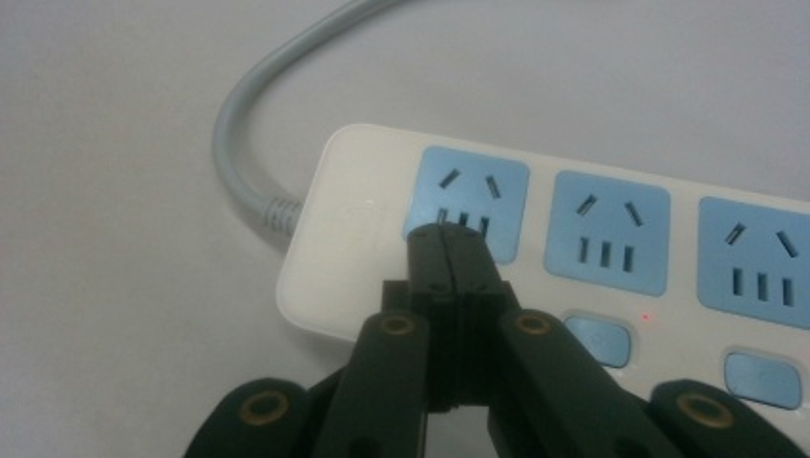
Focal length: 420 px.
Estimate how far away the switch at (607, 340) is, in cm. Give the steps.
Physical size ≈ 1.6 cm
Endpoints: (581, 315), (627, 360)
Size in the image = √((627 - 581)² + (360 - 315)²) = 64 px
Depth = focal length × physical size / size in the image = 420 × 1.6 / 64 = 10.5 cm
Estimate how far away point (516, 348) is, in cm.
6.5
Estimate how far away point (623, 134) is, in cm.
16.7
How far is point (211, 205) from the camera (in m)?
0.166
